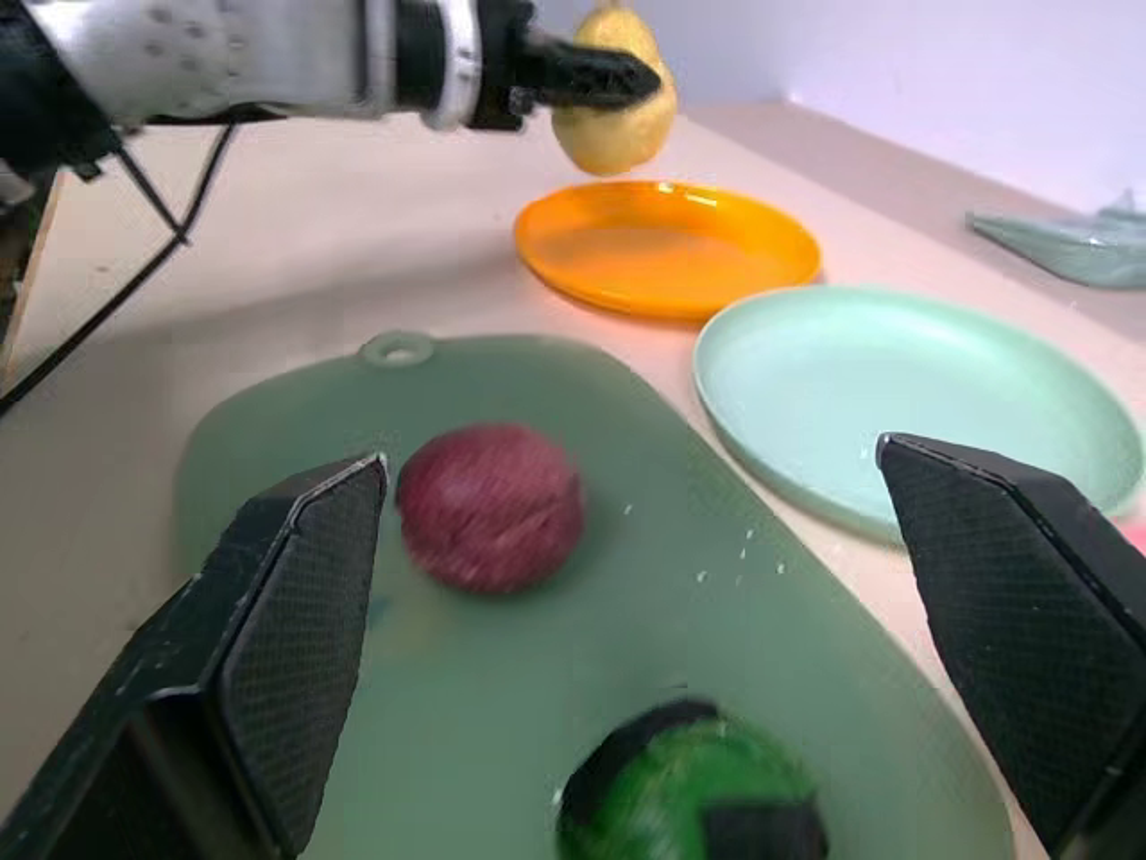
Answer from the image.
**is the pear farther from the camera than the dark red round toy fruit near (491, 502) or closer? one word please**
farther

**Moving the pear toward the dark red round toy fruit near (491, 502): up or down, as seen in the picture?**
down

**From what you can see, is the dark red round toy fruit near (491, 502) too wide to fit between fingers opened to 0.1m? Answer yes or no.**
No

